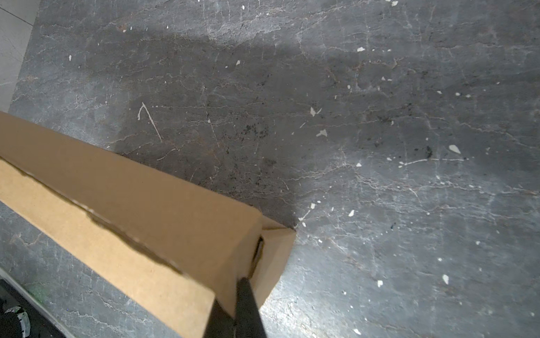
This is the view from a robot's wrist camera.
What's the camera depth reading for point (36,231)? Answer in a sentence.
From the viewpoint of this photo, point (36,231) is 14.1 in away.
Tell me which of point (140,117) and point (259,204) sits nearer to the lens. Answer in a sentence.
Of point (140,117) and point (259,204), the lower depth value goes to point (259,204).
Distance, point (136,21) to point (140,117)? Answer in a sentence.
The estimated distance from point (140,117) to point (136,21) is 5.9 in.
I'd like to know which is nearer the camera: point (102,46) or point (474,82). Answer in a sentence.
Of point (102,46) and point (474,82), the lower depth value goes to point (474,82).
